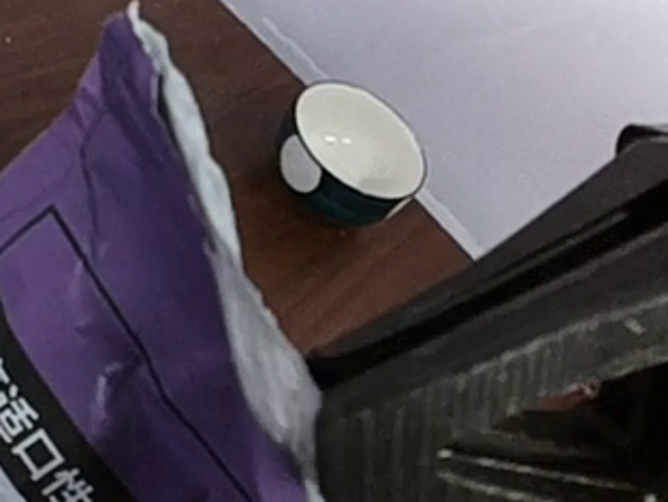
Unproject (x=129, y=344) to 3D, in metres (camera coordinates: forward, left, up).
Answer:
(0.104, 0.031, -0.014)

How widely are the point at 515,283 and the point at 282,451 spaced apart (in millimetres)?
39

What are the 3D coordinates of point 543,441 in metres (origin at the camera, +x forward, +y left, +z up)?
(0.099, -0.031, -0.028)

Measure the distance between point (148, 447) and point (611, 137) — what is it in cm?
55.0

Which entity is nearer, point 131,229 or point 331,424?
point 331,424

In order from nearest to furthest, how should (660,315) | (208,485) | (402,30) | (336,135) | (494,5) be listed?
(660,315) → (208,485) → (336,135) → (494,5) → (402,30)

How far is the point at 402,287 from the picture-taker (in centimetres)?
55.4

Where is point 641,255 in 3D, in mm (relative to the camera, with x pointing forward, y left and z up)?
(85, -39, 0)

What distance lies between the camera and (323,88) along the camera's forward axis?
53.7 centimetres

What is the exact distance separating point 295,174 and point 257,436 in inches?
16.67

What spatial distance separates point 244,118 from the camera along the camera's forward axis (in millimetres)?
567

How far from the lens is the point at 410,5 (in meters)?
0.61

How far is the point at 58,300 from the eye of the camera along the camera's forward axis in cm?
10.8

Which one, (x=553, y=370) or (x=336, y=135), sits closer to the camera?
(x=553, y=370)

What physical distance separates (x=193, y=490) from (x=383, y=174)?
0.43 meters

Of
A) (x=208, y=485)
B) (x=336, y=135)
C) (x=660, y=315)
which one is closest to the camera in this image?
(x=660, y=315)

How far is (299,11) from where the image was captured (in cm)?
67.5

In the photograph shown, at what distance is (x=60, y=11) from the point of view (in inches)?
20.76

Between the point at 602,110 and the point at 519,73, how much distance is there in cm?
7.8

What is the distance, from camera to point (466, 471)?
86mm

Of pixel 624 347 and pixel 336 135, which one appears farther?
pixel 336 135

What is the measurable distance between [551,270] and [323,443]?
0.04m

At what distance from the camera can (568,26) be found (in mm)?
548
